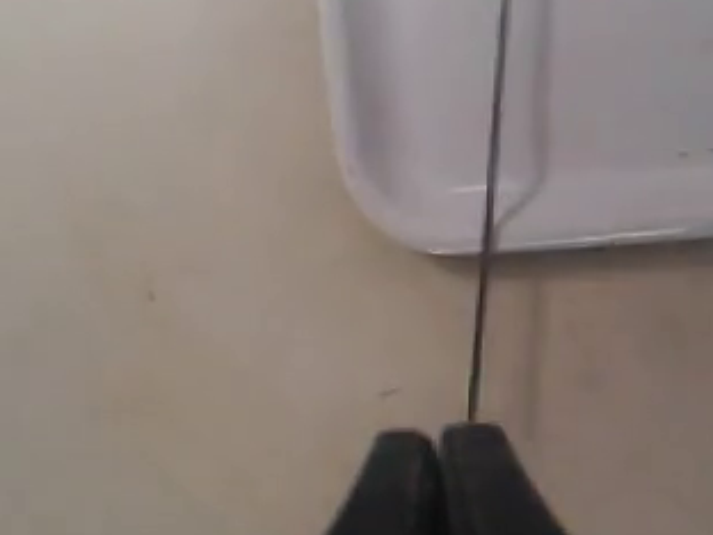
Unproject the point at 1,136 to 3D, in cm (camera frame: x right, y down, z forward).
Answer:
(-10.6, -4.0, 34.5)

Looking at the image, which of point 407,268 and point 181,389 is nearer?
point 407,268

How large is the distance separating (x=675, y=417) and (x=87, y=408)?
0.17m

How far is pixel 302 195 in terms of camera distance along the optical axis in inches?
12.35

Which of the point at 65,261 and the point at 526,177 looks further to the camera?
the point at 65,261

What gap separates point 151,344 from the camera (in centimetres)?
33.3

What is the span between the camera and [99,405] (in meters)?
0.34

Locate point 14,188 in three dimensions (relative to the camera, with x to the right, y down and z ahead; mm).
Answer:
(-102, -24, 345)

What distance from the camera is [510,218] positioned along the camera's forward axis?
290mm

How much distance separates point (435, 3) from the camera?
29.6cm

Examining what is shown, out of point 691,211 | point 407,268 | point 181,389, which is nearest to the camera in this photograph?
point 691,211

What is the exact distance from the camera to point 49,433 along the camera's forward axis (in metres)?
0.35

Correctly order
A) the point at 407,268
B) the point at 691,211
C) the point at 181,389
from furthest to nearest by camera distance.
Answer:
the point at 181,389 > the point at 407,268 > the point at 691,211

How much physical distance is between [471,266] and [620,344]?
4.4cm

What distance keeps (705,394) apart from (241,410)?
5.06 inches

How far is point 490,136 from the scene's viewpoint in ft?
0.96

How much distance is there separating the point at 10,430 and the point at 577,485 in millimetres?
171

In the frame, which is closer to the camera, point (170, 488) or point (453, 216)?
point (453, 216)

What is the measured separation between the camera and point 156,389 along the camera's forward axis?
0.33m

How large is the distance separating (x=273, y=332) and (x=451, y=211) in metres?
0.06

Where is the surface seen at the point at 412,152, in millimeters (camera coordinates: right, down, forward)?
(15, -31, 300)

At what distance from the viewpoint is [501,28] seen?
29.0cm
